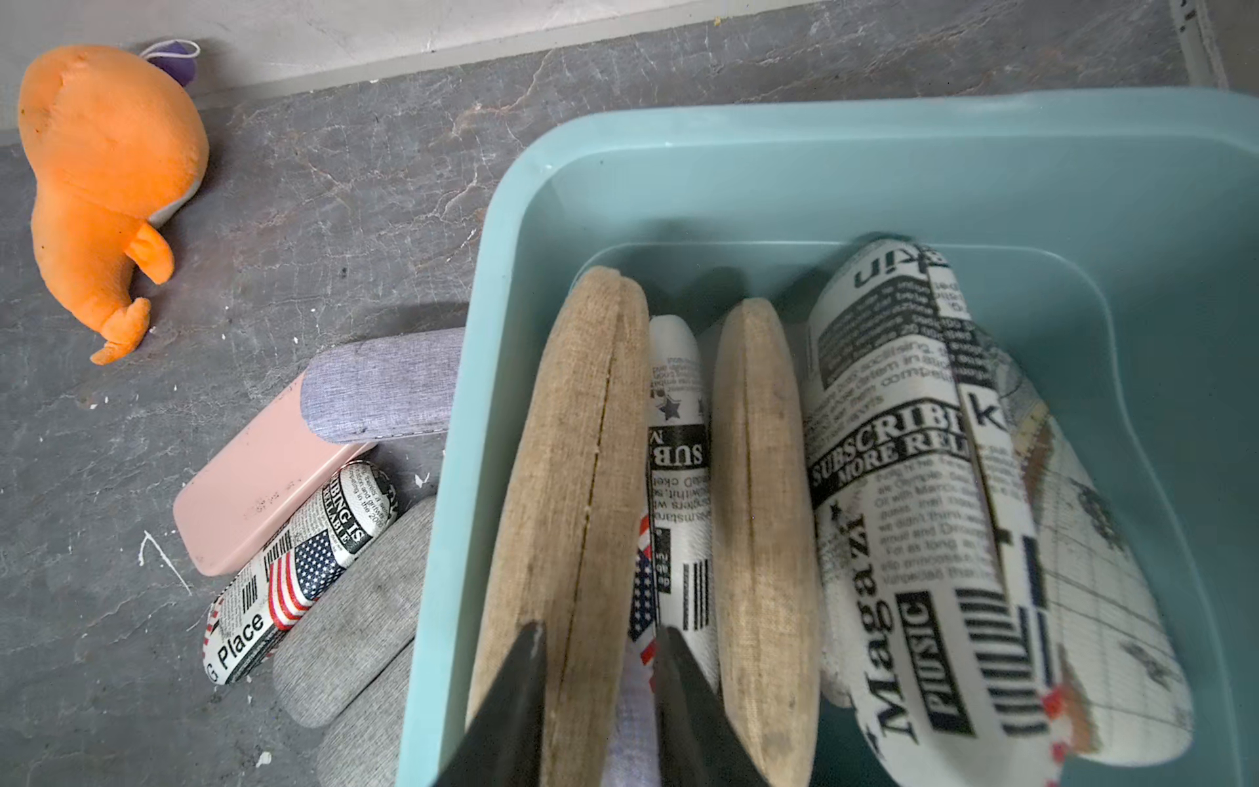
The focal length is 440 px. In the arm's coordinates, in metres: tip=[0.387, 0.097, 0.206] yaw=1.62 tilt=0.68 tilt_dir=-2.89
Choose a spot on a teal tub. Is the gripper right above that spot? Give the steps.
Teal tub: pixel (1086, 201)
Spot straight below the gripper: (611, 639)
Offset right in the picture ≈ 0.141 m
Offset up in the picture ≈ 0.114 m
Picture right, in the arm's axes = (cos(yaw), sin(yaw)) = (cos(1.62), sin(1.62)) = (-0.049, 0.999)
Picture up, in the arm's axes = (-sin(yaw), cos(yaw)) = (-0.999, -0.049)
Move = offset right × picture right + offset up × picture up = 0.141 × (-0.049, 0.999) + 0.114 × (-0.999, -0.049) = (-0.121, 0.135) m
Goal = tip + move = (0.387, 0.097) + (-0.121, 0.135) = (0.266, 0.232) m
Length of the move = √((-0.121)² + 0.135²) = 0.181 m
Lined up (within 0.02 m)? 0.181 ≥ 0.02, so no
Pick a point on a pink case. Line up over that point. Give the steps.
Pink case: pixel (238, 501)
Spot straight below the gripper: (611, 639)
Offset right in the picture ≈ -0.290 m
Offset up in the picture ≈ 0.021 m
Picture right, in the arm's axes = (cos(yaw), sin(yaw)) = (cos(1.62), sin(1.62)) = (-0.049, 0.999)
Picture up, in the arm's axes = (-sin(yaw), cos(yaw)) = (-0.999, -0.049)
Move = offset right × picture right + offset up × picture up = -0.290 × (-0.049, 0.999) + 0.021 × (-0.999, -0.049) = (-0.007, -0.291) m
Goal = tip + move = (0.387, 0.097) + (-0.007, -0.291) = (0.380, -0.194) m
Length of the move = √((-0.007)² + (-0.291)²) = 0.291 m
Lined up already (within 0.02 m)? 0.291 ≥ 0.02, so no
